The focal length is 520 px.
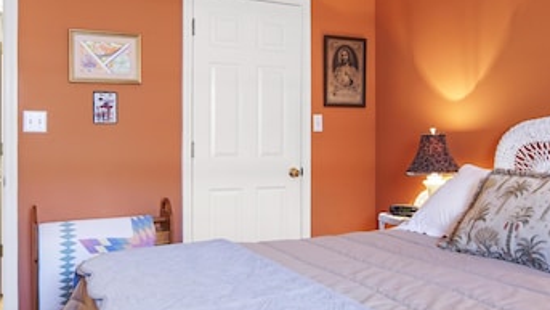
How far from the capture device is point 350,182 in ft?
12.5

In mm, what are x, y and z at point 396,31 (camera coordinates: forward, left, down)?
(3663, -848, -869)

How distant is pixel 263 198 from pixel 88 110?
1.28 metres

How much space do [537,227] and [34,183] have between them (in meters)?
2.43

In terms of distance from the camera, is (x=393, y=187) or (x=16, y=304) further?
(x=393, y=187)

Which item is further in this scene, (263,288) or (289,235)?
(289,235)

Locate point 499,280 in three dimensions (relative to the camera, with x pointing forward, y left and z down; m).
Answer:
(1.67, -0.69, 0.38)

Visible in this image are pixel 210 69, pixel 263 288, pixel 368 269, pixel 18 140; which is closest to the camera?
pixel 263 288

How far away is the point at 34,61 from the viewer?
280cm

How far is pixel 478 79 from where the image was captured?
10.0 ft

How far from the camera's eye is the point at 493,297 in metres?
1.49

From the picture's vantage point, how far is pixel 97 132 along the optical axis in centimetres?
298

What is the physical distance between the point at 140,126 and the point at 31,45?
75 cm

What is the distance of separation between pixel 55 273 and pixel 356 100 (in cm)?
230

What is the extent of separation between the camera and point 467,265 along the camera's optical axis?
6.05 ft

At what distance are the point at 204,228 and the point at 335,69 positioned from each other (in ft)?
4.75

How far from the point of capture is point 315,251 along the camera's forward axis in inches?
81.0

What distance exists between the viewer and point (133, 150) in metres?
3.08

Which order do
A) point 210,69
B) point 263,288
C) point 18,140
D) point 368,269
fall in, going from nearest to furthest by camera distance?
point 263,288, point 368,269, point 18,140, point 210,69

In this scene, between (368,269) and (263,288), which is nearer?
(263,288)

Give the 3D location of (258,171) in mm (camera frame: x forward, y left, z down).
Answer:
(3521, 113, 104)

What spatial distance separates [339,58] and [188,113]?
119cm

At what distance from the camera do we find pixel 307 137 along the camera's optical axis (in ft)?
12.0
